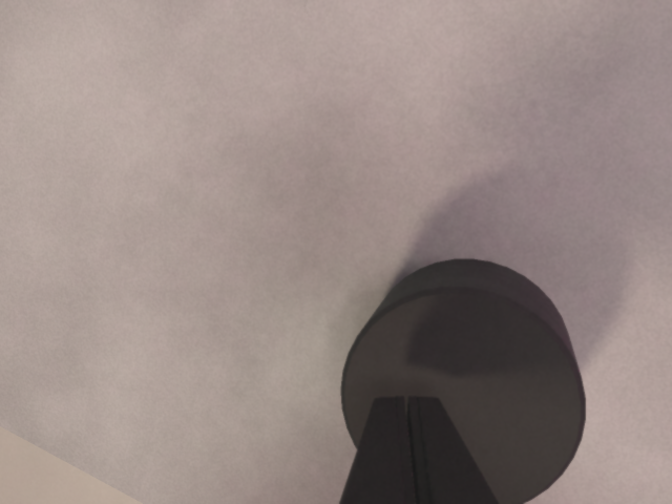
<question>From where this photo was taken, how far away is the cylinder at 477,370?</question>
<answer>Estimated at 119 mm.</answer>
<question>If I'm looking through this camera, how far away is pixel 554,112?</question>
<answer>Around 134 mm.</answer>
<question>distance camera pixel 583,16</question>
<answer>About 129 mm from the camera.</answer>
